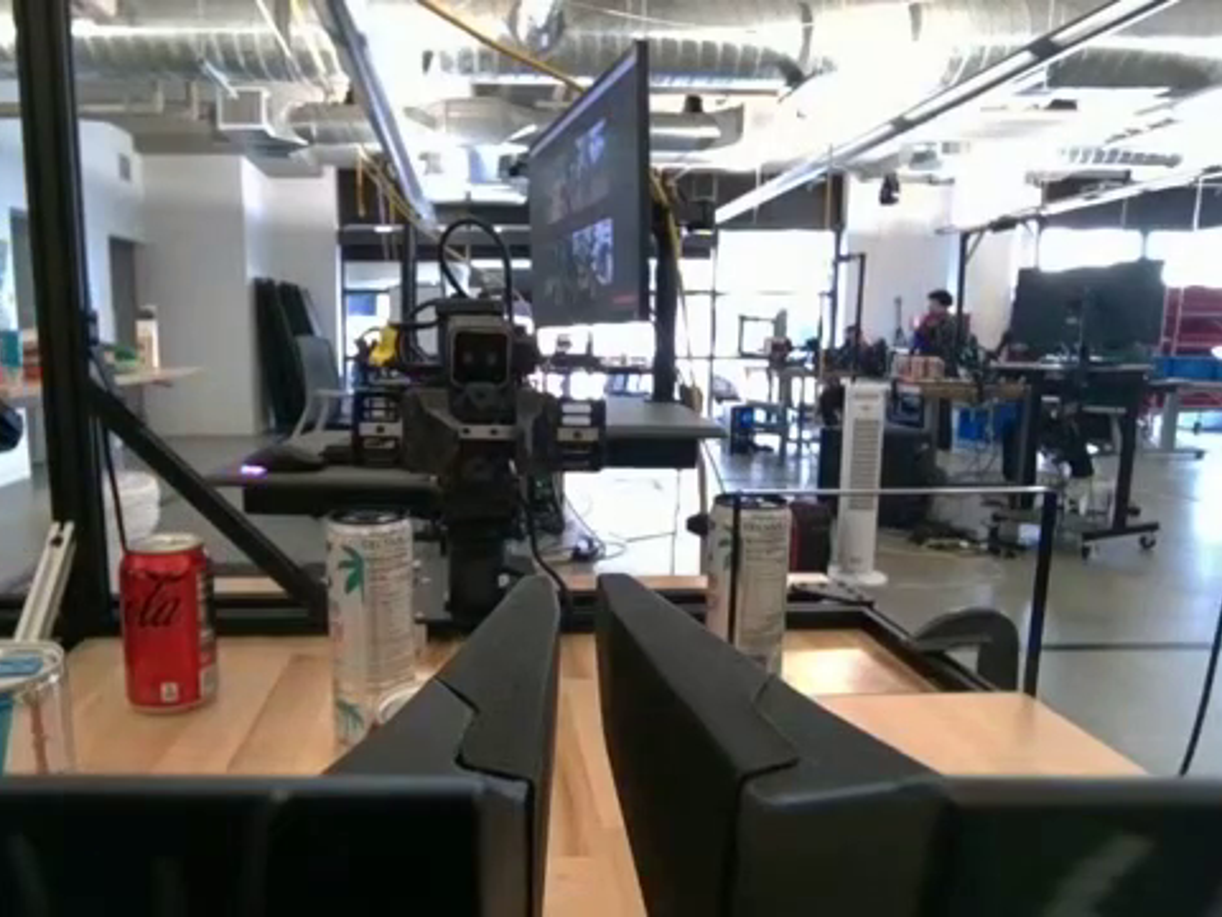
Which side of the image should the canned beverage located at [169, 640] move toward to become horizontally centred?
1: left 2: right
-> 2
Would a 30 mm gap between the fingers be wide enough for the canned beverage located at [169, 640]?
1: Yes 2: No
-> 2
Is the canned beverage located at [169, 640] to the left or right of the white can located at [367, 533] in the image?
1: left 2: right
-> 1
